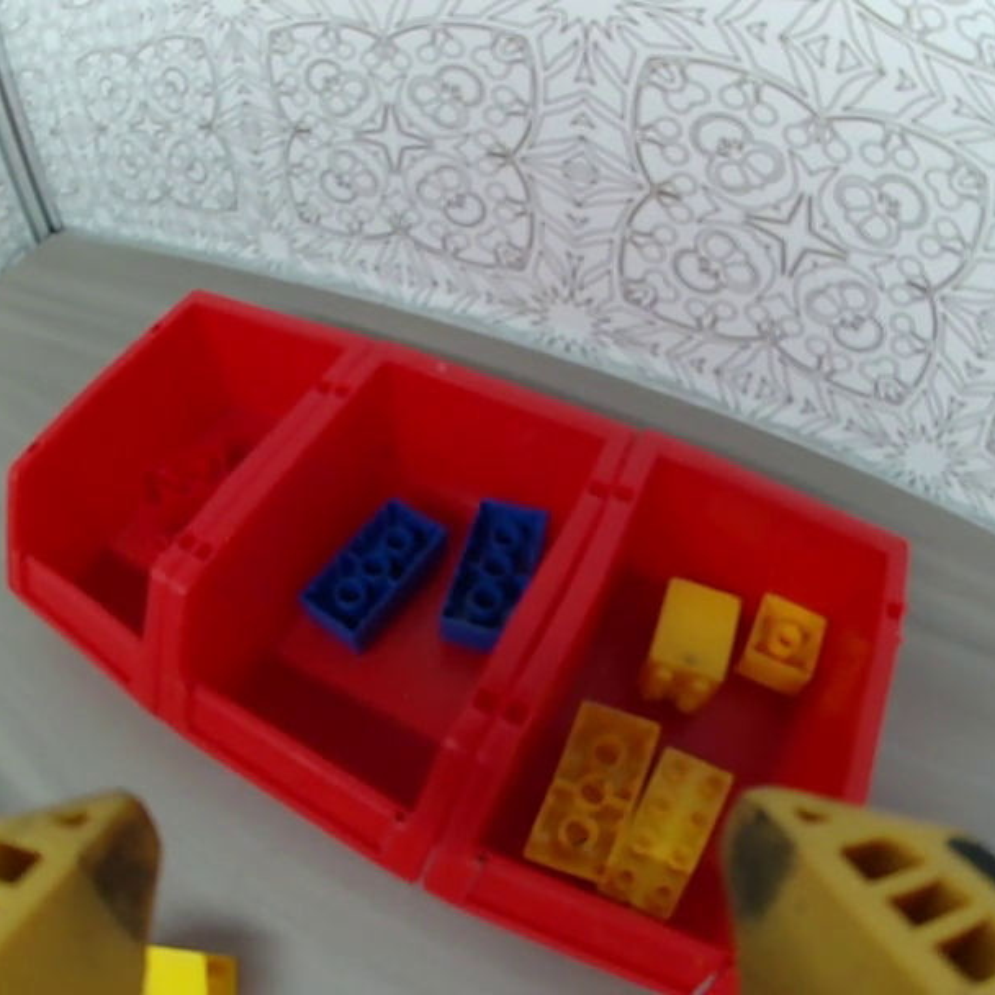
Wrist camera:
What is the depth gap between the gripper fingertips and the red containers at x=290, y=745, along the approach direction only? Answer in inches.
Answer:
4.0
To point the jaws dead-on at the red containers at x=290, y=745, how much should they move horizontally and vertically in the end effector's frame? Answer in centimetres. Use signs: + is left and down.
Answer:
5.6, 9.2
